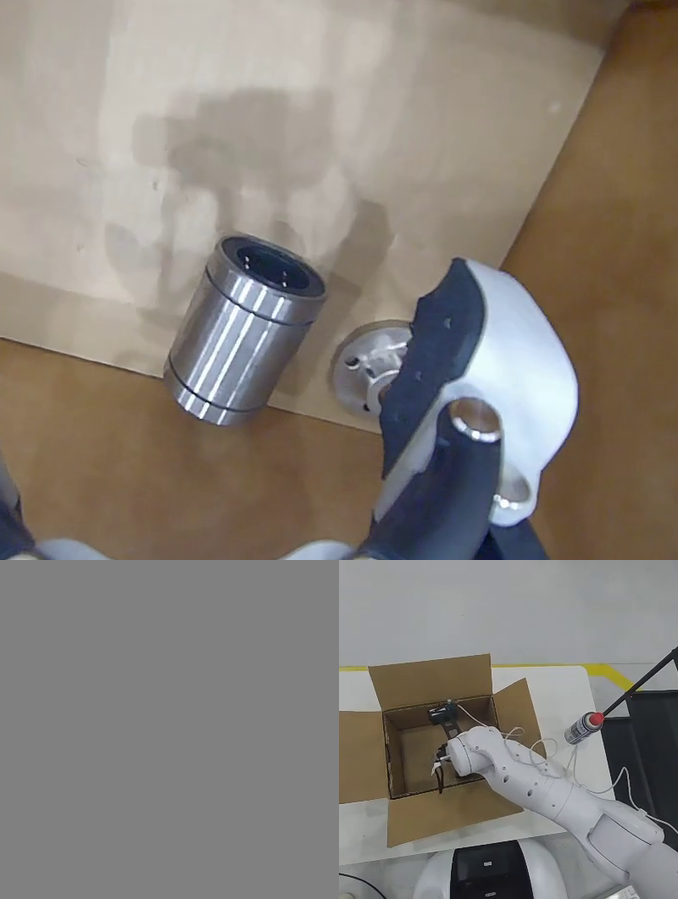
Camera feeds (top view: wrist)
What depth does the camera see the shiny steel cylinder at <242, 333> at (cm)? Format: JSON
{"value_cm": 16.7}

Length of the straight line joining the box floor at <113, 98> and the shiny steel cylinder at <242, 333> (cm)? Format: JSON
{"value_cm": 11.4}

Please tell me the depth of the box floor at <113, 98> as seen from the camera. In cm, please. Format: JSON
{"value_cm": 17.8}

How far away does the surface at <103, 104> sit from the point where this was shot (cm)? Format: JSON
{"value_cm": 17.8}

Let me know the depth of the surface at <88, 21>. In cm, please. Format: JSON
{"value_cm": 16.4}

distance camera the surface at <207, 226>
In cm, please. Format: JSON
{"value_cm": 20.7}

